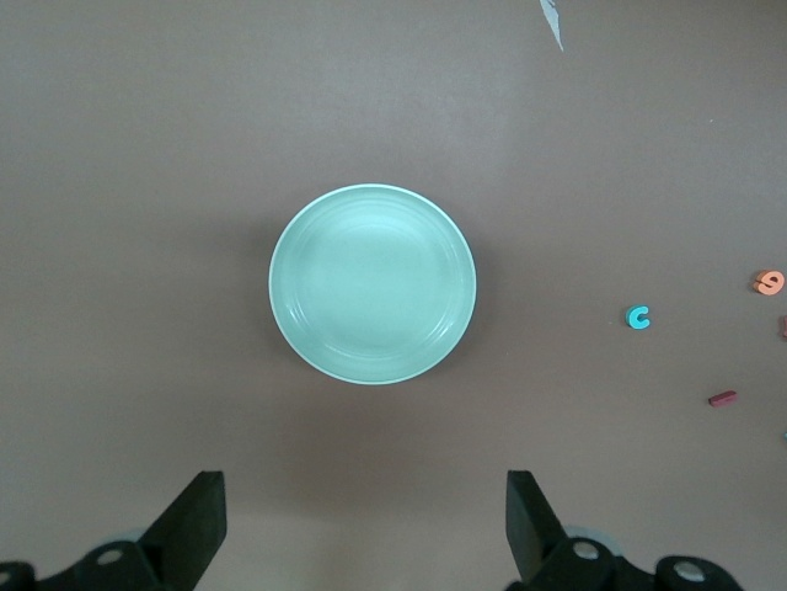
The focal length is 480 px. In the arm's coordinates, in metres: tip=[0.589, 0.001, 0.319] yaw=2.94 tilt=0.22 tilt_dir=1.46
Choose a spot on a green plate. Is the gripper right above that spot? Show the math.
Green plate: pixel (373, 277)
Spot straight below the gripper: (379, 264)
Error right in the picture ≈ -0.005 m
Error up in the picture ≈ -0.013 m
Picture right, in the arm's axes = (cos(yaw), sin(yaw)) = (cos(2.94), sin(2.94)) = (-0.980, 0.200)
Picture up, in the arm's axes = (-sin(yaw), cos(yaw)) = (-0.200, -0.980)
Move = error right × picture right + error up × picture up = -0.005 × (-0.980, 0.200) + (-0.013) × (-0.200, -0.980) = (0.007, 0.012) m
Target = tip + move = (0.589, 0.001) + (0.007, 0.012) = (0.596, 0.013) m
Distance to move = √(0.007² + 0.012²) = 0.014 m
Lined up (within 0.02 m)? 0.014 < 0.02, so yes
